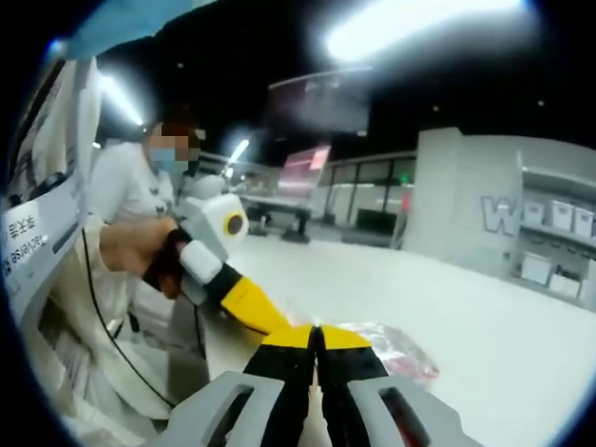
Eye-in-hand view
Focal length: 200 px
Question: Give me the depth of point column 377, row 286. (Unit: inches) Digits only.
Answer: 13.5

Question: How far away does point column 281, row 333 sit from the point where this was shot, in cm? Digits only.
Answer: 9.3

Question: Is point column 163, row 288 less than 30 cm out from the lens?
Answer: yes

